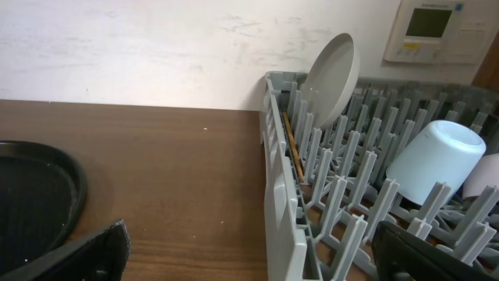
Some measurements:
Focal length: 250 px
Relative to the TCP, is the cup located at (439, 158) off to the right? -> yes
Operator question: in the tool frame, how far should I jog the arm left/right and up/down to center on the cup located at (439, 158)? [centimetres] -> 20.5 right; 5.9 down
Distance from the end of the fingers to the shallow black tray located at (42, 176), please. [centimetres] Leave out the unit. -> 40.1
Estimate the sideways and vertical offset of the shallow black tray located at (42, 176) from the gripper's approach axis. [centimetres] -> 29.9 left; 12.9 down
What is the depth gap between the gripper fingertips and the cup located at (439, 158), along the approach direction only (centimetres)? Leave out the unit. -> 16.5
